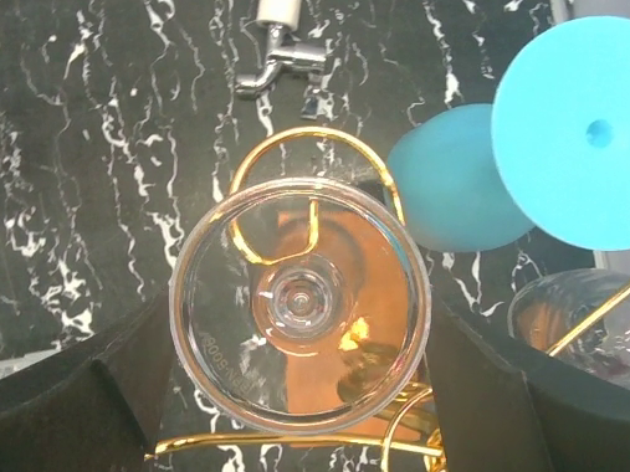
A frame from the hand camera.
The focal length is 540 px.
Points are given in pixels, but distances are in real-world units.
From the spot at <118, 470>, how far is the spot at <387, 41>?
48.4 cm.

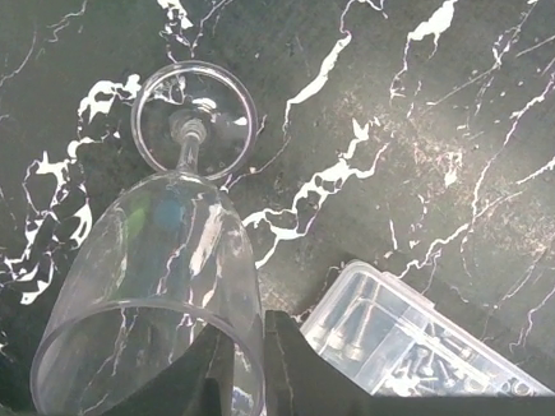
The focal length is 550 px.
From the spot at <132, 144>, how far is the spot at <128, 61>?
4.7 cm.

